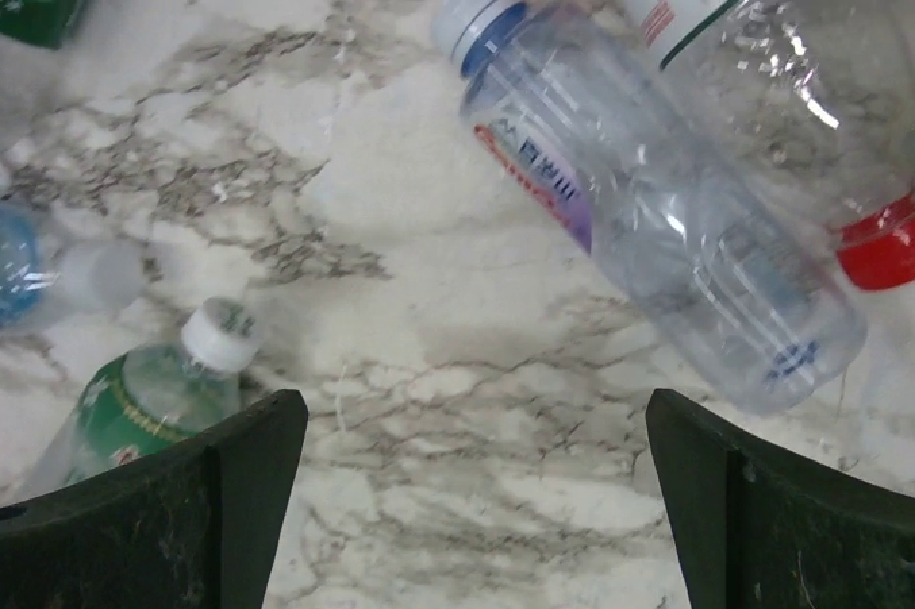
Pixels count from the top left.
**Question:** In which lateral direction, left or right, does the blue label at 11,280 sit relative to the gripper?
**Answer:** Left.

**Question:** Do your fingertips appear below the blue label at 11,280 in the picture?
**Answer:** Yes.

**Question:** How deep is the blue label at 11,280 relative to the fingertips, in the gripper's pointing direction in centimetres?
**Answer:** About 11.8 centimeters.

